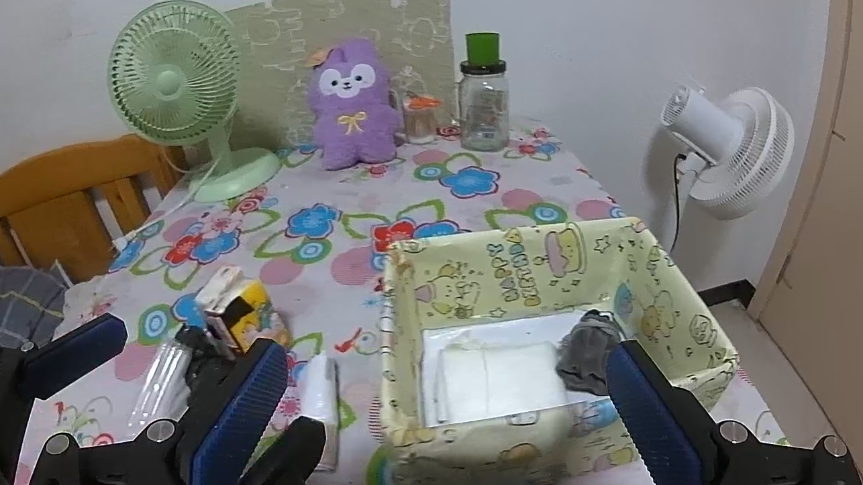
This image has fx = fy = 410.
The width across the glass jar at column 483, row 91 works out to 3.0 inches.
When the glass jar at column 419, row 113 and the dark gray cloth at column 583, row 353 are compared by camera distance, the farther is the glass jar.
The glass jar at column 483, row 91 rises 7.0 inches from the table.
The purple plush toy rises 6.4 inches from the table.
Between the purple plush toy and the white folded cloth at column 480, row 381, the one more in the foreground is the white folded cloth.
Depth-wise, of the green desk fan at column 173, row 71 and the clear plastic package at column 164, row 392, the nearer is the clear plastic package.
